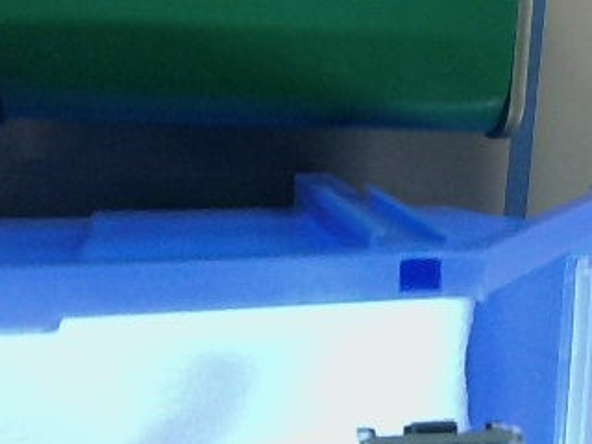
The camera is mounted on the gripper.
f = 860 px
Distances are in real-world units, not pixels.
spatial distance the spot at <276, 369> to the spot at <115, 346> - 6 centimeters
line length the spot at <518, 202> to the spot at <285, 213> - 10 centimeters
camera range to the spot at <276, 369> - 32 centimeters
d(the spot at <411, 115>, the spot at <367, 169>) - 7 centimeters
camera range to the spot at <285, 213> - 31 centimeters
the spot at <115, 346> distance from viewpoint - 32 centimeters
